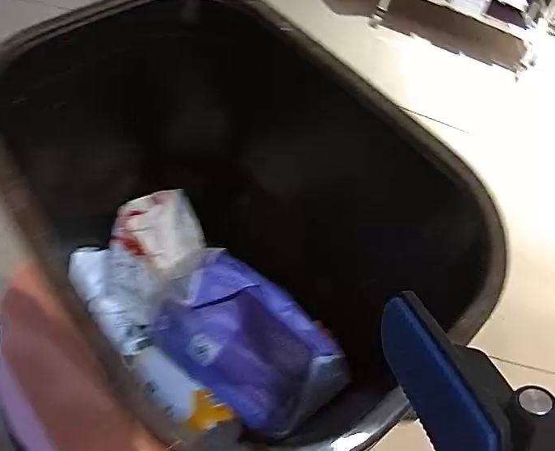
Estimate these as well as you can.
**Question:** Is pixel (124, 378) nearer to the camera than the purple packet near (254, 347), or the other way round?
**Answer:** pixel (124, 378)

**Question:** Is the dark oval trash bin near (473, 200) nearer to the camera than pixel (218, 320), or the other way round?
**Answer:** the dark oval trash bin near (473, 200)

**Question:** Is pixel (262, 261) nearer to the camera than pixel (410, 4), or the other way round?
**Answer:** pixel (262, 261)

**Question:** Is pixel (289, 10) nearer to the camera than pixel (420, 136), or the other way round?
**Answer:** pixel (420, 136)

